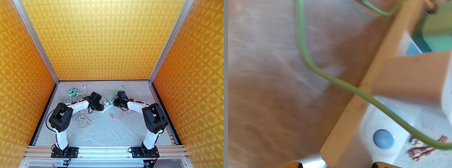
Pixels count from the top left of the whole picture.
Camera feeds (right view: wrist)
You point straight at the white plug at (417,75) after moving 3.9 centimetres right and 6.2 centimetres up.
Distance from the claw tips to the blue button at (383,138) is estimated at 3.5 centimetres.
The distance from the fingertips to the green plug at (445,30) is 11.8 centimetres.
